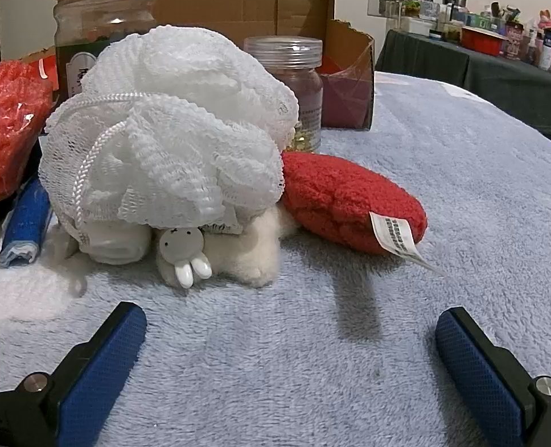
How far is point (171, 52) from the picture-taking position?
0.339 feet

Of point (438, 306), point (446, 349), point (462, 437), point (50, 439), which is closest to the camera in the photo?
point (50, 439)

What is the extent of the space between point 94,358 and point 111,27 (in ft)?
0.463

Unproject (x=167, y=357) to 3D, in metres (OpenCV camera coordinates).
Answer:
(-0.033, 0.041, 0.099)

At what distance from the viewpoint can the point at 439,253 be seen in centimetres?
14.0

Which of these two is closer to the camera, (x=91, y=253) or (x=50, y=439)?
(x=50, y=439)

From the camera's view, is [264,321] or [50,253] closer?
[264,321]

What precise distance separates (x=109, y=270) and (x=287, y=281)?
7.1 centimetres

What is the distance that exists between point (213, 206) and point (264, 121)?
3.2 cm

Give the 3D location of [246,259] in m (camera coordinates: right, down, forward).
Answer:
(-0.010, 0.013, 0.125)

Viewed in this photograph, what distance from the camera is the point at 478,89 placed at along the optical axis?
29.28 inches

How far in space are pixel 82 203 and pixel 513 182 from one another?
0.248 m

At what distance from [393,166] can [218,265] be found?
0.445 feet

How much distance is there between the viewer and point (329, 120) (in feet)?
0.849

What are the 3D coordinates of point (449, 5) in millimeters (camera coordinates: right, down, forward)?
(660, -831, 1032)

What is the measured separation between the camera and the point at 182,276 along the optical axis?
11.7 cm

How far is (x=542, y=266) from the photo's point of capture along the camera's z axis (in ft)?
0.426

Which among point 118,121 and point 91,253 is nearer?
point 118,121

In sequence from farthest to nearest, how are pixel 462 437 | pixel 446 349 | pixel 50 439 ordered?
pixel 446 349 > pixel 462 437 > pixel 50 439

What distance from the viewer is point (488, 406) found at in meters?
0.067

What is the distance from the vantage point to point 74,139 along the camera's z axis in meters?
0.103

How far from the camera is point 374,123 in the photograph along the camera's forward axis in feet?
0.918

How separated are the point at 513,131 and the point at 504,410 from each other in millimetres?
342
